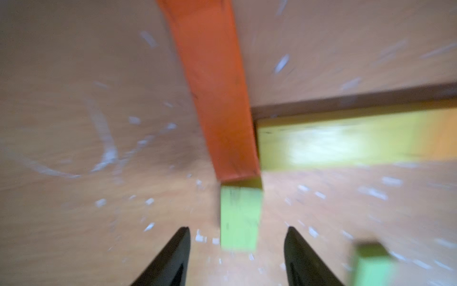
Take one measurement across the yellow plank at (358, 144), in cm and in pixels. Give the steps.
True size ≈ 3.3 cm
Edges: (355, 109), (360, 165)
Apparent size = √((360 − 355)² + (165 − 109)²) = 56 px
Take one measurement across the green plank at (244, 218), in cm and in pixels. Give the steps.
True size ≈ 3.0 cm
Edges: (220, 218), (260, 218)
Apparent size = 260 − 220 = 40 px
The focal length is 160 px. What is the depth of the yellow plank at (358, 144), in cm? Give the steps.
Depth = focal length × true size / apparent size = 160 × 3.3 / 56 = 9.4 cm
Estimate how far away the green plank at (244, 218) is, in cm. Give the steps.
Depth = focal length × true size / apparent size = 160 × 3.0 / 40 = 12.0 cm
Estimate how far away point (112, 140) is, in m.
0.114
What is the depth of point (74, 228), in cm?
15.5
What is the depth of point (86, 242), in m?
0.163
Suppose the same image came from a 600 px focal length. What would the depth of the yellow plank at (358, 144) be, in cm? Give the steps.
Depth = focal length × true size / apparent size = 600 × 3.3 / 56 = 35.4 cm
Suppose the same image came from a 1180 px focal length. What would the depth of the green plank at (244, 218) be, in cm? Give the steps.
Depth = focal length × true size / apparent size = 1180 × 3.0 / 40 = 88.5 cm
